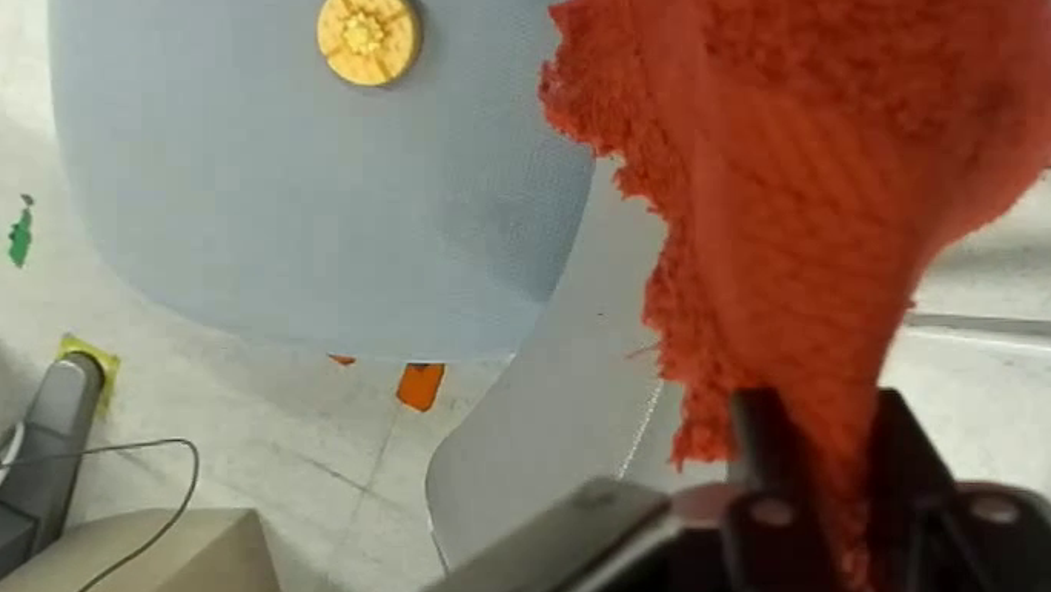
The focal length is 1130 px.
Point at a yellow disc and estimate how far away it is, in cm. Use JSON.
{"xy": [369, 25], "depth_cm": 80.9}
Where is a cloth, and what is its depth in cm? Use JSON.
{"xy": [813, 71], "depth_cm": 14.1}
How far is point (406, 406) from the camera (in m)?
1.43
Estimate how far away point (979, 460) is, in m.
1.31
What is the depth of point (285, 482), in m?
1.49
